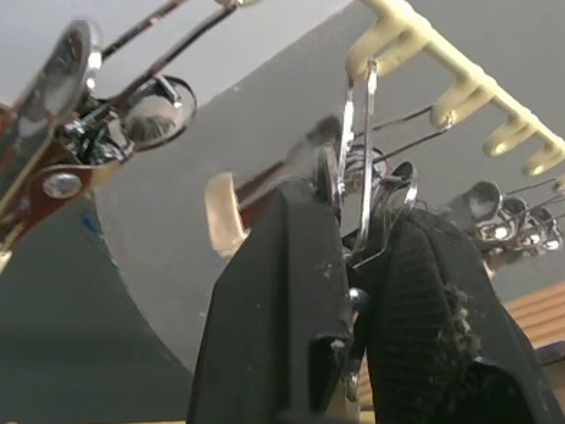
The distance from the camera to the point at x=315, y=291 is 7 centimetres.
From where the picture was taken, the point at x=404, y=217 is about 9 centimetres away.
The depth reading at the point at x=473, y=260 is 8 centimetres.
